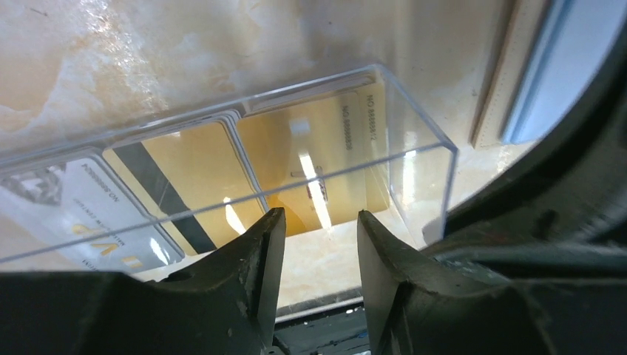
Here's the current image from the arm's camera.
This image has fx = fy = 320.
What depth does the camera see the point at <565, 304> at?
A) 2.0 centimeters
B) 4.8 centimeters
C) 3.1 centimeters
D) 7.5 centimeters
C
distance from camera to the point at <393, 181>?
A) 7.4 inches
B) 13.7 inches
A
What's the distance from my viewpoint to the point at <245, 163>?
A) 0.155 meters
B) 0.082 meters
A
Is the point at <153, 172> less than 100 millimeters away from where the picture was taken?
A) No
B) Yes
A
